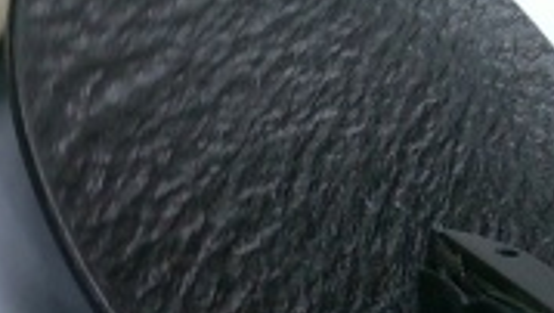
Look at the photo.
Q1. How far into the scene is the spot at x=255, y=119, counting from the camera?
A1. about 7.1 in

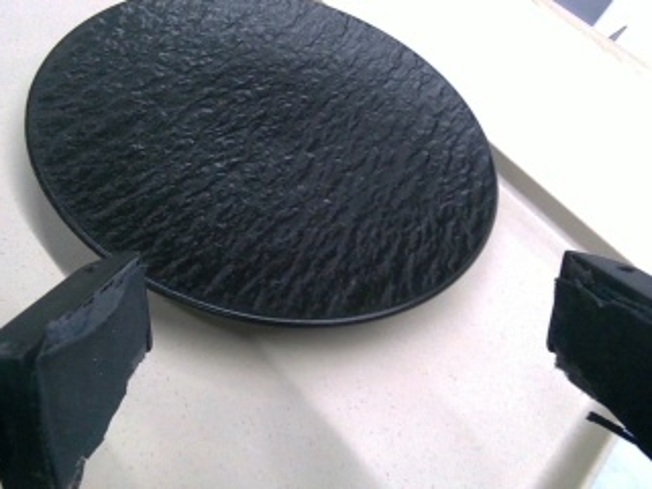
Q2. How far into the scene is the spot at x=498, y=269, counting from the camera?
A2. about 8.4 in

